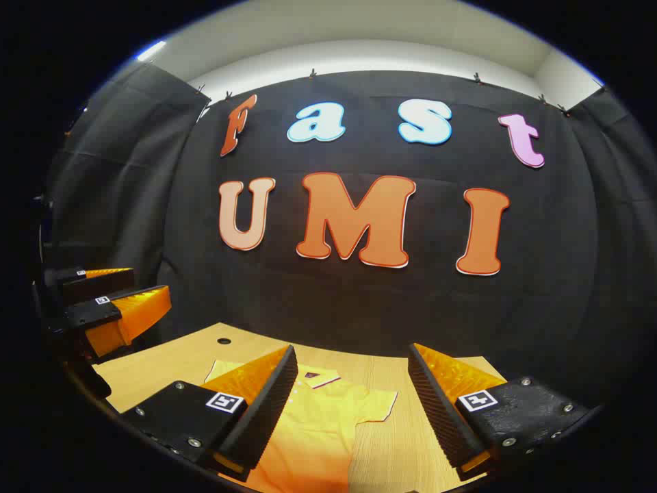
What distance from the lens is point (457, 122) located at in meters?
0.549

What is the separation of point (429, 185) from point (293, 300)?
2.006ft

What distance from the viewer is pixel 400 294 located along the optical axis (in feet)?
2.070

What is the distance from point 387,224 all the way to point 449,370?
1.861 ft

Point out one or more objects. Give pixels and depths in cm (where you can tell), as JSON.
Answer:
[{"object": "shirt", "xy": [321, 428]}, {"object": "light wooden table", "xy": [389, 445]}, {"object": "black cloth wall", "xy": [354, 301], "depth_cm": 67.2}]

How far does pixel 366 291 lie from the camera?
659 millimetres

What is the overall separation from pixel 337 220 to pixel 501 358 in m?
0.861

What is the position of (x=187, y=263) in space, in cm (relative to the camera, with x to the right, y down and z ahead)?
(-60.9, 7.8, 79.8)

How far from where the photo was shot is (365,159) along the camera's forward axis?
0.638 m

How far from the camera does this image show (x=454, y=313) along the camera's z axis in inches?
23.13

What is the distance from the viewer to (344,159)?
2.151ft

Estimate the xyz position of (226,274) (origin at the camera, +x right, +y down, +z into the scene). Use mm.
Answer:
(-412, 122, 807)

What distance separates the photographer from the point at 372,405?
0.377 m

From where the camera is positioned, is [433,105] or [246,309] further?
[246,309]

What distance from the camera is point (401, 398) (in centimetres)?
39.7

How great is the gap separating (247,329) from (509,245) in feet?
3.362

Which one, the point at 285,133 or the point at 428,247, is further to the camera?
the point at 285,133

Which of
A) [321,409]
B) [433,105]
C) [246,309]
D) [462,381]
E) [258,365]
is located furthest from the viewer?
[246,309]
